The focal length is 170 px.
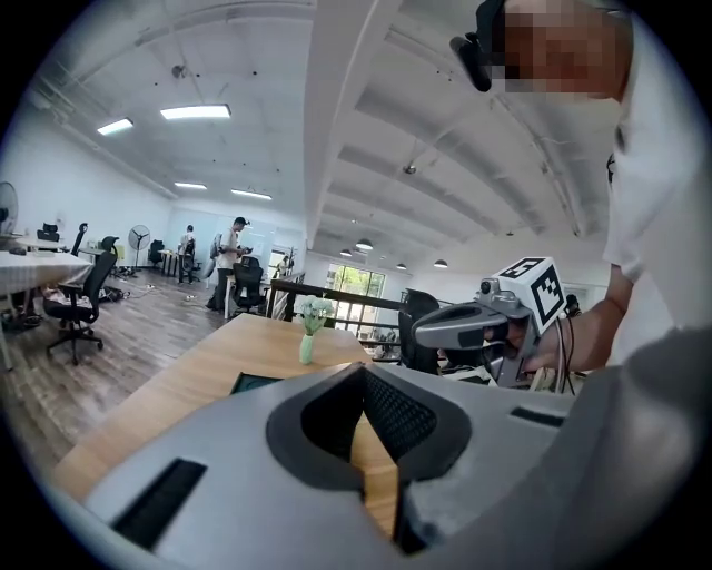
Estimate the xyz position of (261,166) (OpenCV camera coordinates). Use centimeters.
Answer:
(-270.9, -327.1, 380.9)

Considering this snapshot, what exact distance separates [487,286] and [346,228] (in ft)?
19.58

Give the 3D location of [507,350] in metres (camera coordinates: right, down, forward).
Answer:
(0.178, 0.081, 0.152)

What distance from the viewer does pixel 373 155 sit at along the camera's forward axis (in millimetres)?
3136

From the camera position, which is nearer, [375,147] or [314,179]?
[314,179]

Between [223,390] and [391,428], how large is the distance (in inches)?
21.57

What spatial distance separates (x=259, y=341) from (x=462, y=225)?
6.25 metres

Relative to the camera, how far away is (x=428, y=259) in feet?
21.01

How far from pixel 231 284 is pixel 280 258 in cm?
312.2

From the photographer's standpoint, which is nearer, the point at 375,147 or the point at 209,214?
the point at 375,147

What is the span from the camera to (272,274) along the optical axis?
5.29m

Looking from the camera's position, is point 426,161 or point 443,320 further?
point 426,161

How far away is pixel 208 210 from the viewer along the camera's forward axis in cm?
433.0

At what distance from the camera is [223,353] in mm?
527

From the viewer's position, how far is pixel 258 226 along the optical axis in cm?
499.2

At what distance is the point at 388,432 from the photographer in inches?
2.80

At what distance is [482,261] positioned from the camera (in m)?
5.07
